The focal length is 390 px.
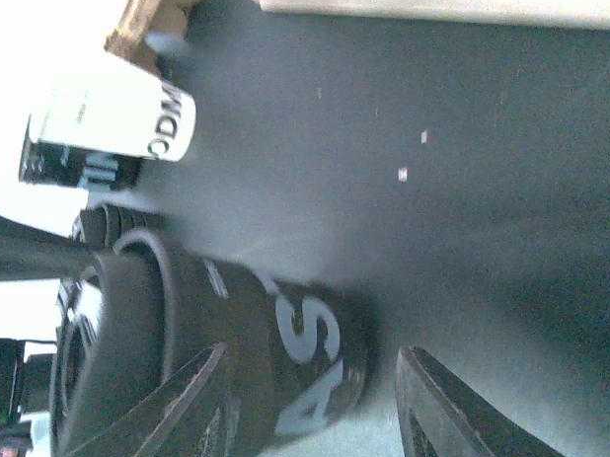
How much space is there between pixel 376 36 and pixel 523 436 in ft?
0.605

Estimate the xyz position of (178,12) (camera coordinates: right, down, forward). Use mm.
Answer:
(-123, -210, 372)

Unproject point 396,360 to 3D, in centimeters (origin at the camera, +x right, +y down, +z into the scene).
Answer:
(3.7, 5.4, 15.6)

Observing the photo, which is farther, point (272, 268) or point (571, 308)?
point (272, 268)

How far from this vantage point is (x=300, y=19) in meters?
0.241

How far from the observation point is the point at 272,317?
0.121 m

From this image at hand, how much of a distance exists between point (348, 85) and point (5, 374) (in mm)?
419

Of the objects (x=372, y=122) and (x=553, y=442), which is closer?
(x=553, y=442)

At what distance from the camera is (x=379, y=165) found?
177 millimetres

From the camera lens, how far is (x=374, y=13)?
0.191m

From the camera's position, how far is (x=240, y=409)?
4.01 inches

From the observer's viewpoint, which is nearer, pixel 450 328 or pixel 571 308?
pixel 571 308

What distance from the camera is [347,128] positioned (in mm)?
196

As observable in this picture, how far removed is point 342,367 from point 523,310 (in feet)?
0.210

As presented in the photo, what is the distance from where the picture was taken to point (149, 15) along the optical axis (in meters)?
0.346

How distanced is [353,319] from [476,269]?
5.4 cm

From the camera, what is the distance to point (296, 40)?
0.790 feet
